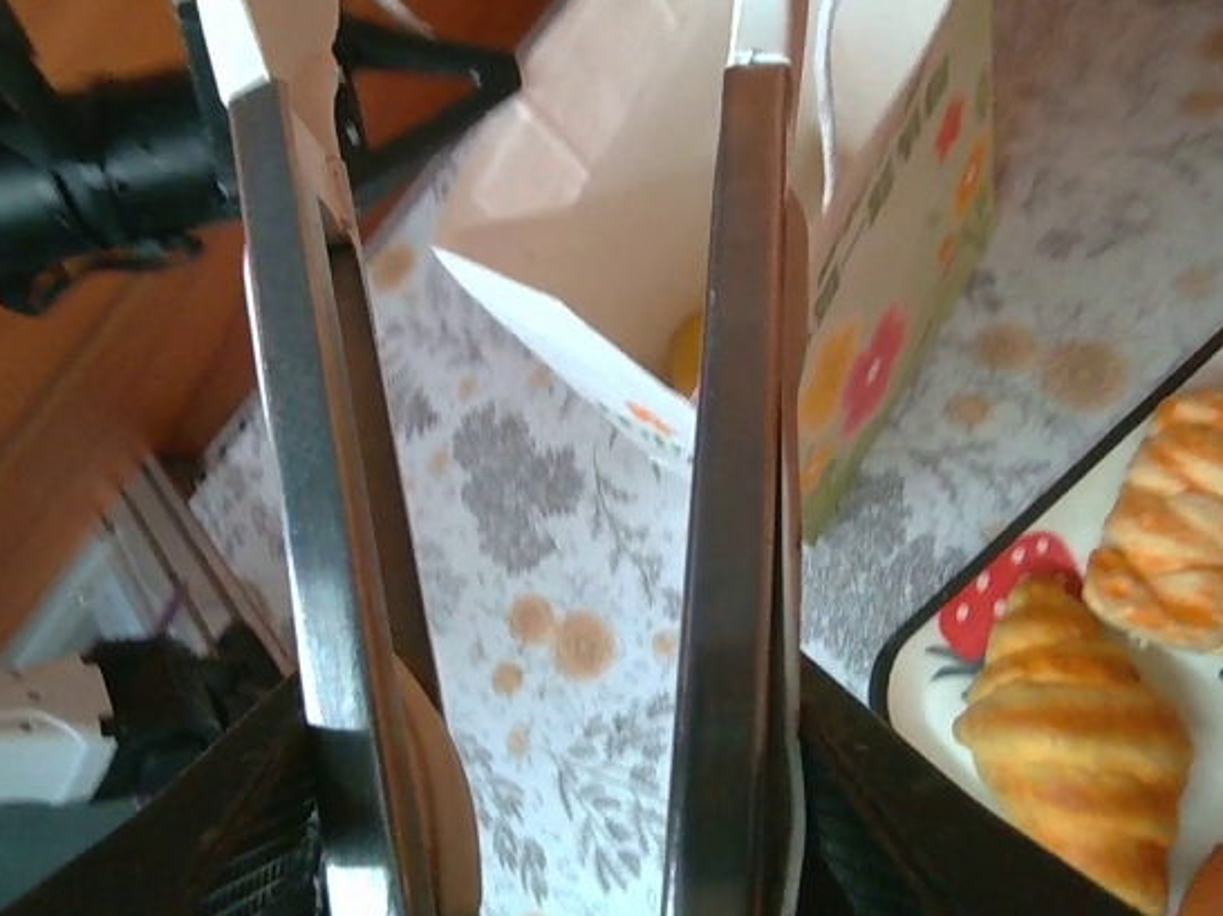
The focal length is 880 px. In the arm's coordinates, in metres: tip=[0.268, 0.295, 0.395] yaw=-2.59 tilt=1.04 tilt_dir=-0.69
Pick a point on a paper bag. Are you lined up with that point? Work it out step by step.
Paper bag: at (572, 231)
Where the gripper would land if lowered vertically: (962, 812)
Offset right in the image ≈ -0.074 m
Offset up in the image ≈ 0.202 m
Image right, in the arm's axes = (cos(yaw), sin(yaw)) = (cos(-2.59), sin(-2.59)) = (-0.852, -0.524)
Image up, in the arm's axes = (-sin(yaw), cos(yaw)) = (0.524, -0.852)
Move = offset right × image right + offset up × image up = -0.074 × (-0.852, -0.524) + 0.202 × (0.524, -0.852) = (0.169, -0.133) m
Target = tip + move = (0.268, 0.295) + (0.169, -0.133) = (0.437, 0.162) m
Distance to move = √(0.169² + (-0.133)²) = 0.215 m
Lined up (within 0.02 m)? 0.215 ≥ 0.02, so no
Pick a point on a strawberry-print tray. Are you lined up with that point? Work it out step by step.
Strawberry-print tray: at (926, 666)
Where the gripper would land if lowered vertically: (962, 812)
Offset right in the image ≈ -0.001 m
Offset up in the image ≈ 0.063 m
Image right, in the arm's axes = (cos(yaw), sin(yaw)) = (cos(-2.59), sin(-2.59)) = (-0.852, -0.524)
Image up, in the arm's axes = (-sin(yaw), cos(yaw)) = (0.524, -0.852)
Move = offset right × image right + offset up × image up = -0.001 × (-0.852, -0.524) + 0.063 × (0.524, -0.852) = (0.034, -0.053) m
Target = tip + move = (0.268, 0.295) + (0.034, -0.053) = (0.302, 0.242) m
Distance to move = √(0.034² + (-0.053)²) = 0.063 m
Lined up (within 0.02 m)? 0.063 ≥ 0.02, so no
